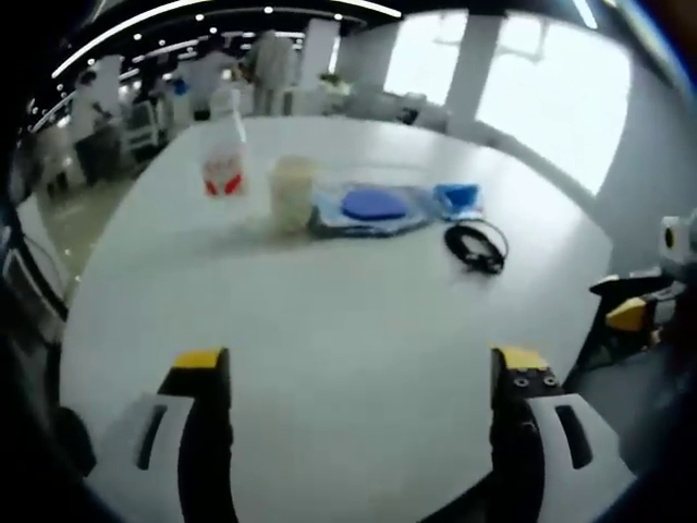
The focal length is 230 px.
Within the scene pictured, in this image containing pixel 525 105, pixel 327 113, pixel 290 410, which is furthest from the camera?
pixel 327 113

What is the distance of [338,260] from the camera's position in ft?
0.857

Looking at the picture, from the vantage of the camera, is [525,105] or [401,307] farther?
[525,105]

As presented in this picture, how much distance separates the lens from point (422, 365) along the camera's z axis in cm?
18.4

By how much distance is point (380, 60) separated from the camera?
10.697 feet

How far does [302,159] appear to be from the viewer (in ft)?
0.855

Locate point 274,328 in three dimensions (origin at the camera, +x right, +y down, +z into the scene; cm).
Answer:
(-7.2, 6.3, 18.6)

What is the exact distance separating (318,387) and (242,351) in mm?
69

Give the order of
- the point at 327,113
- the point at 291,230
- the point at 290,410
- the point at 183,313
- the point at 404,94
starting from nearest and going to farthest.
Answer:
1. the point at 290,410
2. the point at 183,313
3. the point at 291,230
4. the point at 404,94
5. the point at 327,113

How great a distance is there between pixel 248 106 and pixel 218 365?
258.5 centimetres

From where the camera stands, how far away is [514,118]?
5.799 ft

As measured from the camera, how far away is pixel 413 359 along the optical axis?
0.615 ft

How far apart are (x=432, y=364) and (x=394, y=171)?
1.441ft

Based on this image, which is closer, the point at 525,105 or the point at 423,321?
the point at 423,321

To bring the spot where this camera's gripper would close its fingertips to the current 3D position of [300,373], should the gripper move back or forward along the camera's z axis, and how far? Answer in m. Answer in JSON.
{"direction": "forward", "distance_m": 0.037}

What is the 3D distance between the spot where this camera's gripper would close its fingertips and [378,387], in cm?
7.0

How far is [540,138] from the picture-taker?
1.582 metres

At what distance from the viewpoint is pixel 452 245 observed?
319mm

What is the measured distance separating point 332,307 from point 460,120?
3058 mm

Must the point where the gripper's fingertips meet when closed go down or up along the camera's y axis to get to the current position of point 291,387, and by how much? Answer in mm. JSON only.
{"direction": "down", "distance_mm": 49}

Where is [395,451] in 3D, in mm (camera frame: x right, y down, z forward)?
(28, 145, 124)

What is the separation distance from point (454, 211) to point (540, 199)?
704 millimetres

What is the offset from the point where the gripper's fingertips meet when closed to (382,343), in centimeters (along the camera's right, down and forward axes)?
(2.5, 2.7, 7.1)

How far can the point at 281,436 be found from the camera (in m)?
0.121

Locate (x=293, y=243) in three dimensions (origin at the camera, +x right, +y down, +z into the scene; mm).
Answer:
(-77, -15, 268)

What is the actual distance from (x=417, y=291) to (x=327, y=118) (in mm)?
940

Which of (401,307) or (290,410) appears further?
(401,307)
